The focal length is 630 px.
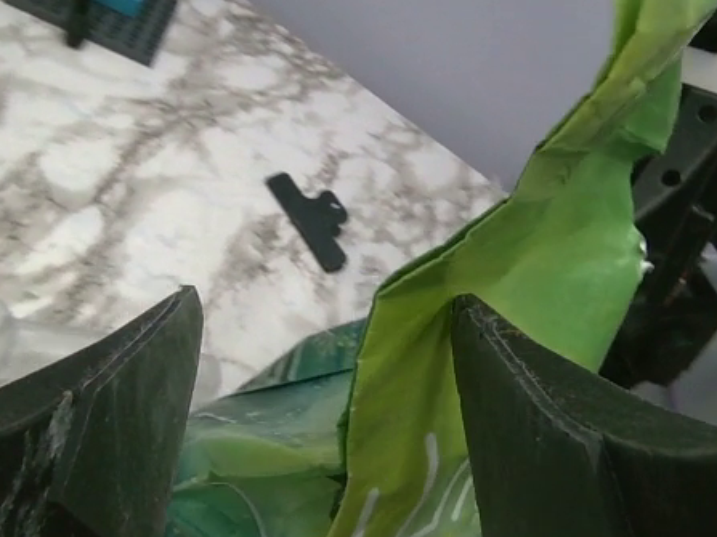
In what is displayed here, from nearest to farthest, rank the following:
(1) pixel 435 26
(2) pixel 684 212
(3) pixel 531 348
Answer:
(3) pixel 531 348 → (2) pixel 684 212 → (1) pixel 435 26

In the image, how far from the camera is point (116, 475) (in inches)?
3.93

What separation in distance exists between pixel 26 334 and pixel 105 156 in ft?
0.534

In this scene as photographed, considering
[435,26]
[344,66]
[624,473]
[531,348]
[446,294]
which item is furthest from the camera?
[344,66]

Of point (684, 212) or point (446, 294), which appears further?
point (684, 212)

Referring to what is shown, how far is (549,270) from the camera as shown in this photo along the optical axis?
0.570ft

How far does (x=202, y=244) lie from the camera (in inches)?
17.34

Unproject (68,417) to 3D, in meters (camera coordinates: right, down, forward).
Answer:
(-0.038, 0.020, 0.083)

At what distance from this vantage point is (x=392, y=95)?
0.777m

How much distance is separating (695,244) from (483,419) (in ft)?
0.745

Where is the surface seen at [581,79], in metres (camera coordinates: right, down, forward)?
(0.254, -0.216, 0.706)

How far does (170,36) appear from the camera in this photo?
595 millimetres

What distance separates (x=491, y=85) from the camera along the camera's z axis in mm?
738

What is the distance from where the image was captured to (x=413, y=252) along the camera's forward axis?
1.866 feet

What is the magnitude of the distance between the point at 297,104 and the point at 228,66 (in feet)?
0.256

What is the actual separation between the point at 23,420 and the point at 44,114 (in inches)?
16.84

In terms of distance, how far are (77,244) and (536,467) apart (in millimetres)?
362

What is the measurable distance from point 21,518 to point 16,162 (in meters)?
0.389

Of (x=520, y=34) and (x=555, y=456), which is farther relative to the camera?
(x=520, y=34)

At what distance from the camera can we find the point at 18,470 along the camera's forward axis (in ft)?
0.233

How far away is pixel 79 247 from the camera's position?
38.5cm

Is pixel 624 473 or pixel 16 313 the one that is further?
pixel 16 313

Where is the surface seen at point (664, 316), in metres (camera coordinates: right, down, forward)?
(0.216, 0.034, 0.446)
